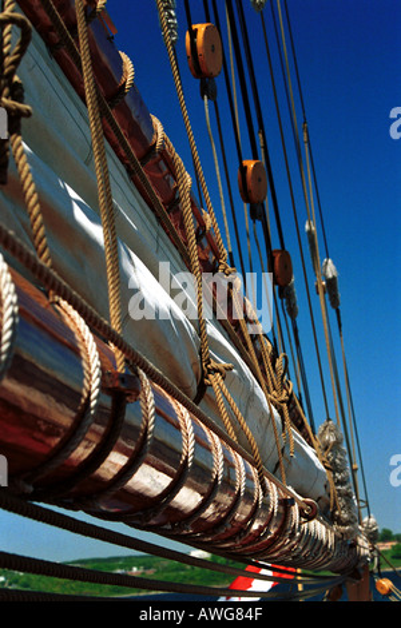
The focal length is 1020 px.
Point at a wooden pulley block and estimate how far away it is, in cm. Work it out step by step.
Position in the image: (205, 51)
Endpoints: (202, 24), (206, 78)
Size in pixels = √((206 - 202)² + (78 - 24)²) = 54 px
Real size ≈ 18.1 cm
Distance from the camera = focal length × real size / size in pixels = 1020 × 18.1 / 54 = 341.9 cm
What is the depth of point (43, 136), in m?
2.277
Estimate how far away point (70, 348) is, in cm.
186.8
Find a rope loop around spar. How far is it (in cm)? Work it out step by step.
Position in the image: (84, 401)
Endpoints: (50, 492), (87, 326)
Size in pixels = √((87 - 50)² + (492 - 326)²) = 170 px
Real size ≈ 31.3 cm
Distance from the camera = focal length × real size / size in pixels = 1020 × 31.3 / 170 = 187.8 cm
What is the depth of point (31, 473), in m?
1.877
